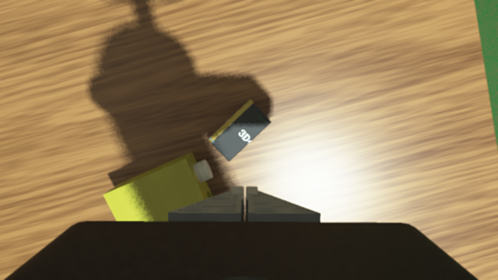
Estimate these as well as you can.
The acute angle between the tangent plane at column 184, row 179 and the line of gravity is 90 deg.
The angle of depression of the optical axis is 83 deg.
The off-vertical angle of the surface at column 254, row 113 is 90 deg.
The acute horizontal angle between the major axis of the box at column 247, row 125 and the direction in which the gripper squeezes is 44 deg.
